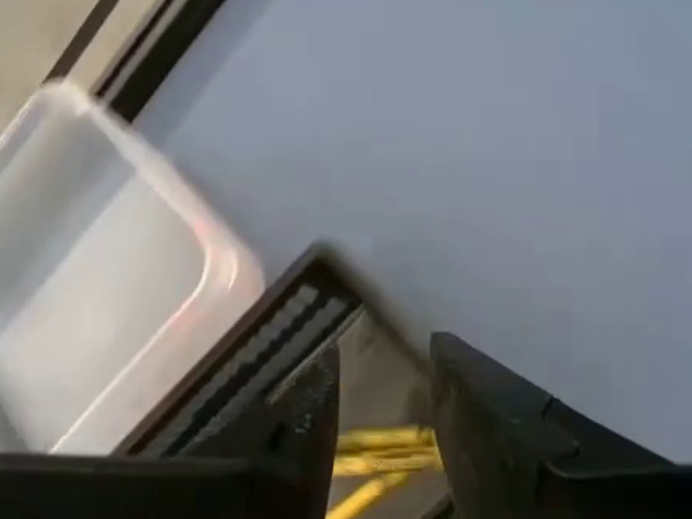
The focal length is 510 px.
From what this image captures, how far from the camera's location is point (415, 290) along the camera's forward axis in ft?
0.719

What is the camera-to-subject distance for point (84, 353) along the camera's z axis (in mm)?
268

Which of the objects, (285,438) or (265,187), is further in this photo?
(265,187)

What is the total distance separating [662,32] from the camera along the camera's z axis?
0.204 m

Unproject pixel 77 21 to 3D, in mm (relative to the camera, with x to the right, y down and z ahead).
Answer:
(-819, -727, 1525)

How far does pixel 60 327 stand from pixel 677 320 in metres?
0.293

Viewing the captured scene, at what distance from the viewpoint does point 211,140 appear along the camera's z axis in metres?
0.266

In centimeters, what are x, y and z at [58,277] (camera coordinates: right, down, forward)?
(-16.3, 1.0, 28.2)

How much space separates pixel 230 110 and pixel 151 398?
0.150m

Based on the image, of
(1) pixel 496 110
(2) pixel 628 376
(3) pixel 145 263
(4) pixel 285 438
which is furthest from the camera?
(3) pixel 145 263

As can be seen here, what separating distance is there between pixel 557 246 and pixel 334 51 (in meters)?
0.139

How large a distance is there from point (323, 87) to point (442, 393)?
19.1 centimetres

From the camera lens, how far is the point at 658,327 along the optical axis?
0.618 ft

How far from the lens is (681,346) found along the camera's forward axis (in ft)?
0.608

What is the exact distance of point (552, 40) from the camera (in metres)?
0.217

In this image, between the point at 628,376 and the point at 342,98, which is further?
the point at 342,98

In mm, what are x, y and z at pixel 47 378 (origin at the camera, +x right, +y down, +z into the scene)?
(-165, 66, 272)

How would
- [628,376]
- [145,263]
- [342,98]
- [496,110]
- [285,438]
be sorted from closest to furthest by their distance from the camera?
[285,438] → [628,376] → [496,110] → [342,98] → [145,263]

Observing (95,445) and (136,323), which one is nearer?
(95,445)

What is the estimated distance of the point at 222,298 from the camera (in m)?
0.191

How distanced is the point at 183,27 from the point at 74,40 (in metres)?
1.545

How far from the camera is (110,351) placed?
0.862 feet

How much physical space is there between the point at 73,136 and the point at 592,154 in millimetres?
232
